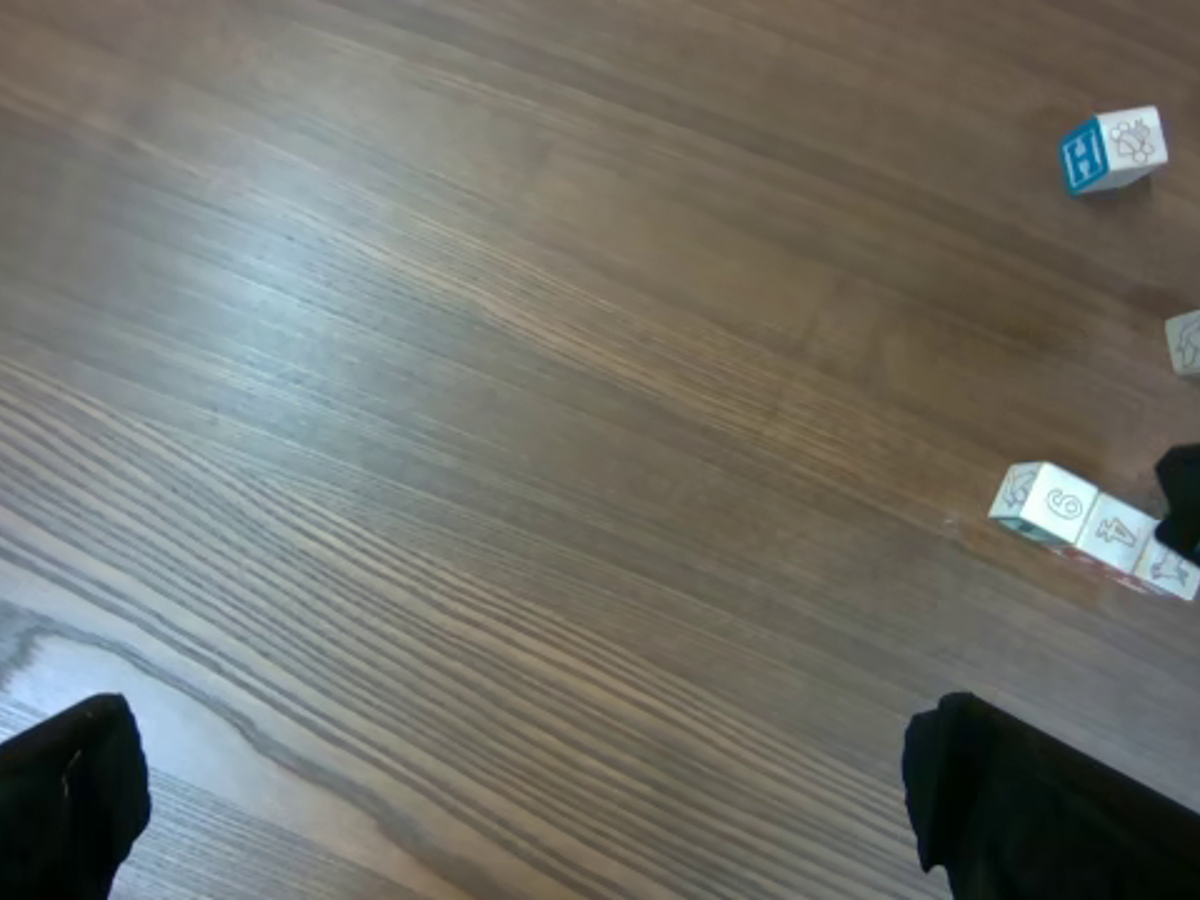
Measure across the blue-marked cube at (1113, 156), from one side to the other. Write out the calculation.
Physical size ≈ 3.8 cm
Edges: (1103, 113), (1121, 185)
Size in pixels = sqrt((1121 - 1103)^2 + (185 - 113)^2) = 74 px
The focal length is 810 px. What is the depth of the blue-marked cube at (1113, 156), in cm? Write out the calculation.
Distance = focal length * physical size / size in pixels = 810 * 3.8 / 74 = 41.6 cm
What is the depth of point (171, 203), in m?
0.422
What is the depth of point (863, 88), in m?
0.433
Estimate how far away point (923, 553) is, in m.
0.412
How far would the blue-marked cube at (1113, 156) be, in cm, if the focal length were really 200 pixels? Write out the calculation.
Distance = focal length * physical size / size in pixels = 200 * 3.8 / 74 = 10.3 cm
